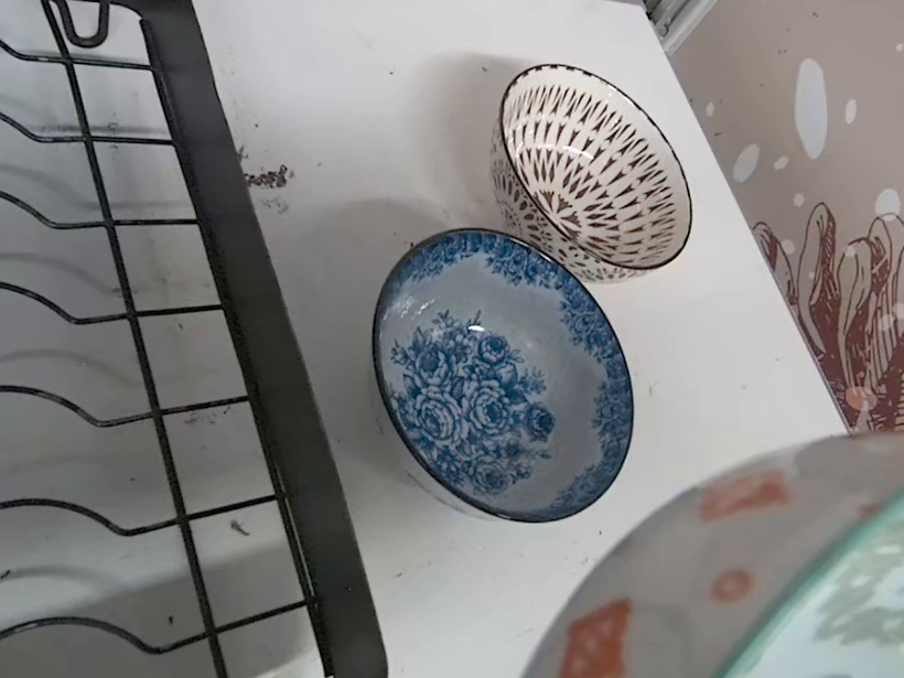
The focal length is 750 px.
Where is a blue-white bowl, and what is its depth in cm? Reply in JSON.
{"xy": [504, 377], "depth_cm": 34.6}
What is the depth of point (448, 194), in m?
0.393
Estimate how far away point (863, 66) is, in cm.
51.3
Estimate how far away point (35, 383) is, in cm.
25.5
